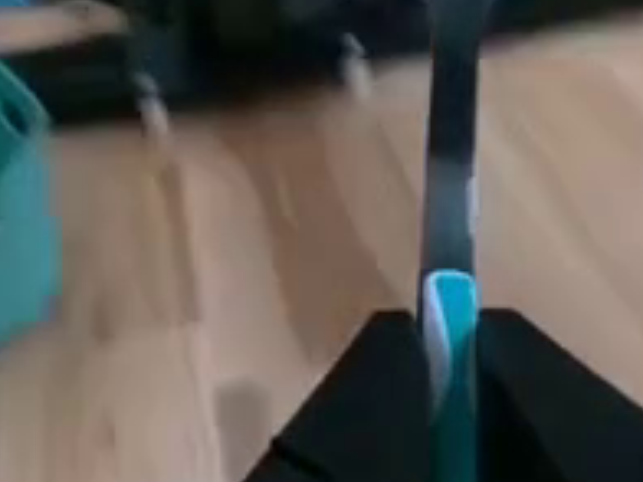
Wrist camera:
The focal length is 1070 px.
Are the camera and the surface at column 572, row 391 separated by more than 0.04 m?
yep
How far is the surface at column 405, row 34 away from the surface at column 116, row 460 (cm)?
30.8 cm
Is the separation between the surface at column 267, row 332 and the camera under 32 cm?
nope
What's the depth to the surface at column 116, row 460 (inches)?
14.3 in
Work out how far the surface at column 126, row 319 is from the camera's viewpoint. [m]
0.426 m
